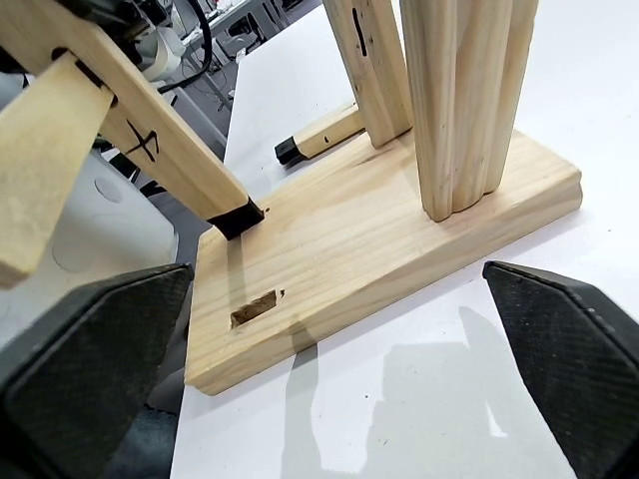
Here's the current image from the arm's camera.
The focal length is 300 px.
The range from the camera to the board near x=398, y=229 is 0.17 m.
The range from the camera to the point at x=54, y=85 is 0.12 m.
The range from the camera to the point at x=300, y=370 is 0.18 m.
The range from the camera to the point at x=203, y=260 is 0.25 m.
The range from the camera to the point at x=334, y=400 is 0.16 m.
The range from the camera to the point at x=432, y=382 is 0.14 m.
